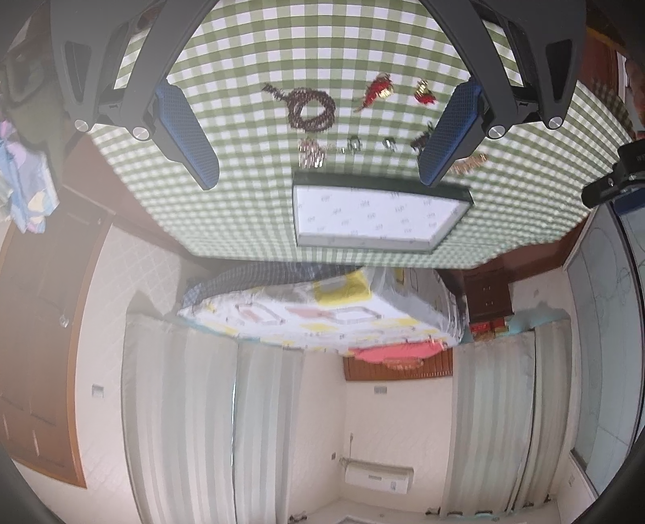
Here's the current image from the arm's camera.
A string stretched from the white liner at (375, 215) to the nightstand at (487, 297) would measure 2.1 m.
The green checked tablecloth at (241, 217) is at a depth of 0.5 m.
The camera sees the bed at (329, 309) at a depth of 0.9 m.
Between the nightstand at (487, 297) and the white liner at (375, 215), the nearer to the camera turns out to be the white liner.
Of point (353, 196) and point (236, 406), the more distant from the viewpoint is point (236, 406).
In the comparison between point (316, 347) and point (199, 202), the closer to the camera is point (199, 202).
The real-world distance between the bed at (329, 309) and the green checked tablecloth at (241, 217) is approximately 0.5 m.
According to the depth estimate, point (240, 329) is 1.6 m from the camera.
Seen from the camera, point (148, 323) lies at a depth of 1.3 m.
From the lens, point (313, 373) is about 2.5 m away.
